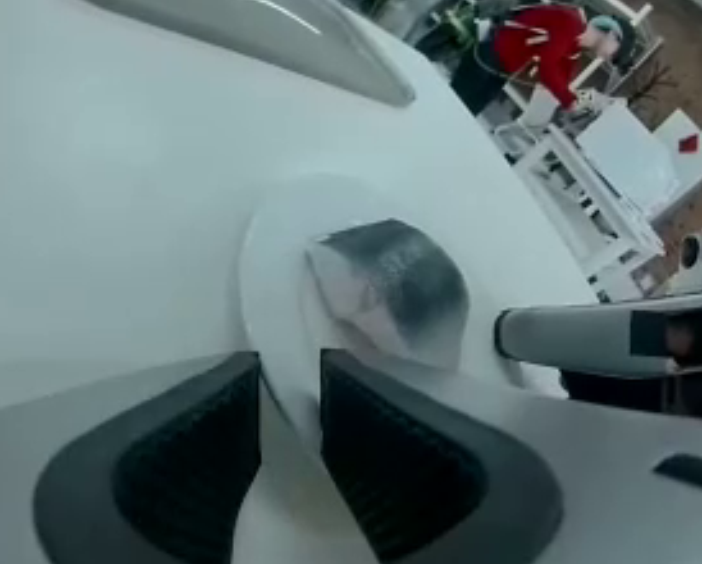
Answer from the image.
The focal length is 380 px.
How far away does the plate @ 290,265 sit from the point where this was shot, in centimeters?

It's roughly 14.6cm from the lens.

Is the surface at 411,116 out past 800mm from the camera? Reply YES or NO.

NO.

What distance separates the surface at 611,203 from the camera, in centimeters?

I'd say 132.3cm.

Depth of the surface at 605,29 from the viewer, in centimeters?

The surface at 605,29 sits about 137.9cm away.

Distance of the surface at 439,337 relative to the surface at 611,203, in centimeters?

Estimated: 150.5cm.

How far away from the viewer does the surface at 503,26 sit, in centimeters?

160.5cm or so.

